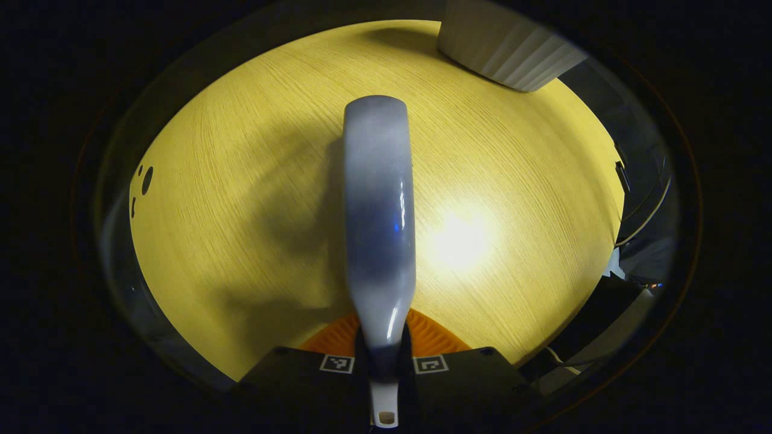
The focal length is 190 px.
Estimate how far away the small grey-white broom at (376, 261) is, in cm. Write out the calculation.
True span ≈ 3.4 cm
Edges: (346, 263), (415, 260)
Apparent span = √((415 - 346)² + (263 - 260)²) = 69 px
Depth = focal length × true span / apparent span = 190 × 3.4 / 69 = 9.4 cm
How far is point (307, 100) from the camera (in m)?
0.141
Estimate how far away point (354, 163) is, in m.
0.089
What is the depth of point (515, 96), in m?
0.153
